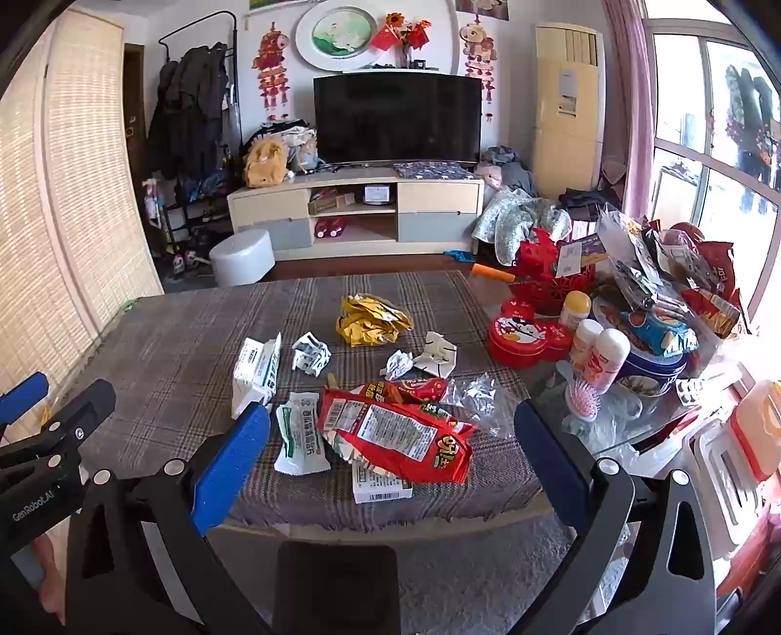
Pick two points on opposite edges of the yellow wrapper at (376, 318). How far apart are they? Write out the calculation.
Actual size ≈ 12.4 cm
Edge pixels: (337, 320), (409, 318)
Size in the image = √((409 - 337)² + (320 - 318)²) = 72 px
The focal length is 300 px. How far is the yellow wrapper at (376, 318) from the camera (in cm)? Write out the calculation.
Distance = focal length · actual size / size in the image = 300 · 12.4 / 72 = 51.7 cm
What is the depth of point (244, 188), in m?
1.573
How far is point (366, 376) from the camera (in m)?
0.465
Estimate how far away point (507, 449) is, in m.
0.346
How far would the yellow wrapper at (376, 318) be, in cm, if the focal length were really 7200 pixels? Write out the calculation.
Distance = focal length · actual size / size in the image = 7200 · 12.4 / 72 = 1240.0 cm
